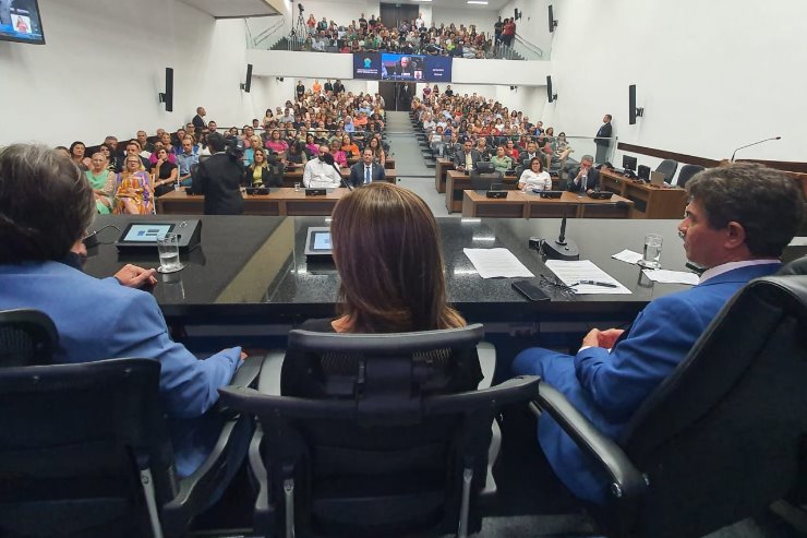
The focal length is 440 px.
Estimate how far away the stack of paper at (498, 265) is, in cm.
165.0
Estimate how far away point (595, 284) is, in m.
1.492
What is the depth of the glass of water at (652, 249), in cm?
169.3
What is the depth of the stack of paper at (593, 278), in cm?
156.8
